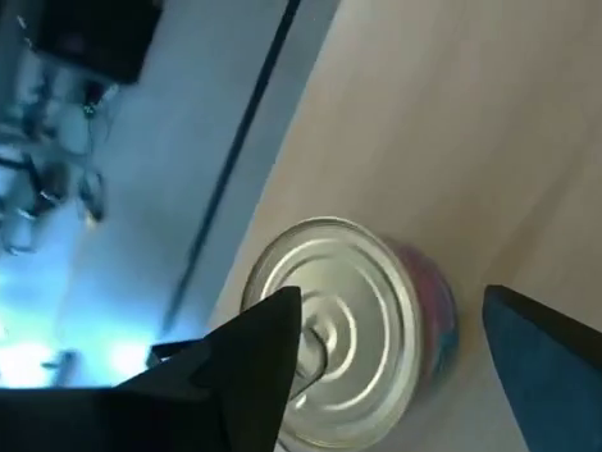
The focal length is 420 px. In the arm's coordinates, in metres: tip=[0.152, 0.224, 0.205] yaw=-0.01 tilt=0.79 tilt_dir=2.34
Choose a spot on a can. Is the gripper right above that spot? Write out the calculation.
Can: pixel (378, 301)
Where the gripper would land: (488, 307)
Offset right in the image ≈ -0.023 m
Offset up in the image ≈ 0.002 m
Image right, in the arm's axes = (cos(yaw), sin(yaw)) = (cos(-0.01), sin(-0.01)) = (1.000, -0.010)
Image up, in the arm's axes = (-sin(yaw), cos(yaw)) = (0.010, 1.000)
Move = offset right × image right + offset up × image up = -0.023 × (1.000, -0.010) + 0.002 × (0.010, 1.000) = (-0.023, 0.002) m
New position = tip + move = (0.152, 0.224) + (-0.023, 0.002) = (0.129, 0.226) m
Distance to move = √((-0.023)² + 0.002²) = 0.023 m
Lined up (within 0.02 m)? 0.023 ≥ 0.02, so no
